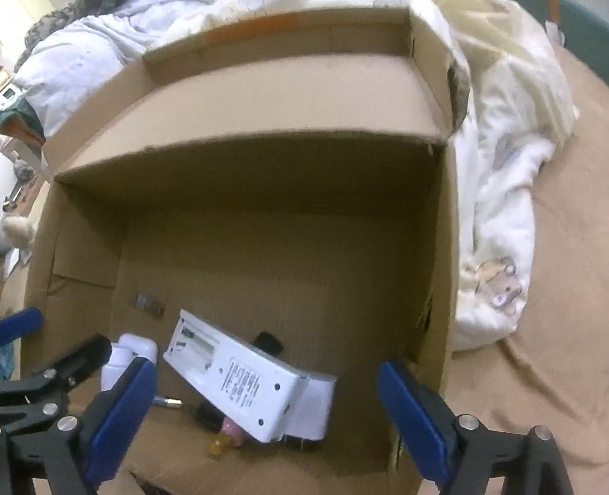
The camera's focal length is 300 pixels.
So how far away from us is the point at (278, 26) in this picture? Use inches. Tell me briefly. Approximately 8.9 inches.
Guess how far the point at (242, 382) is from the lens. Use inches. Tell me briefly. Somewhere near 6.2 inches.
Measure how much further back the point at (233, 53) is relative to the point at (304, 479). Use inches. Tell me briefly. Close to 4.6 inches.
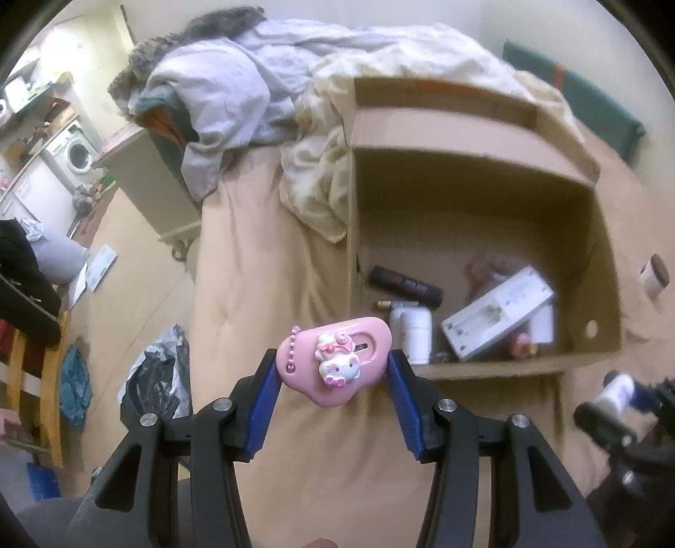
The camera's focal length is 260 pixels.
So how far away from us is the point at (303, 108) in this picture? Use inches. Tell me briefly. Approximately 13.6 inches.
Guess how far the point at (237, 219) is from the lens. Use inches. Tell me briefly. Somewhere near 14.2 inches.
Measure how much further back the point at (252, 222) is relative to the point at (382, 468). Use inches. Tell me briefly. Close to 6.3 inches.
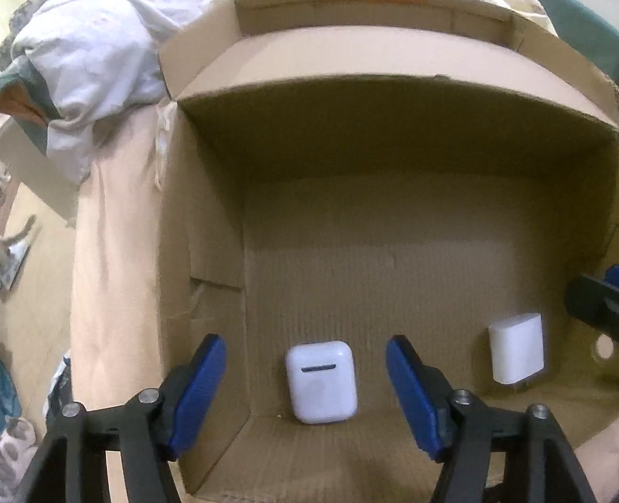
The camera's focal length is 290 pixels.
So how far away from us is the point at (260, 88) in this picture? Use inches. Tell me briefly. Approximately 4.5 inches.
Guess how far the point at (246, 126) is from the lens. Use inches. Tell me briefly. Somewhere near 5.4 inches.
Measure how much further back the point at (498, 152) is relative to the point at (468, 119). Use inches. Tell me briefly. Close to 1.2 inches.
